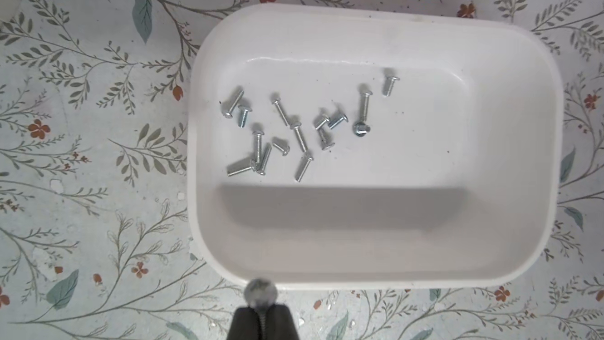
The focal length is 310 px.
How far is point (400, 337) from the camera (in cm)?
26.6
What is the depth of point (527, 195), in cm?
21.9
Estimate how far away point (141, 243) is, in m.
0.244
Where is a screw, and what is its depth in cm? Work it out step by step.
Position in the image: (238, 96)
Edges: (225, 117), (240, 87)
Apparent size = √((240 - 225)² + (117 - 87)²) = 34 px
True size ≈ 2.5 cm
Depth = focal length × true size / apparent size = 310 × 2.5 / 34 = 22.8 cm
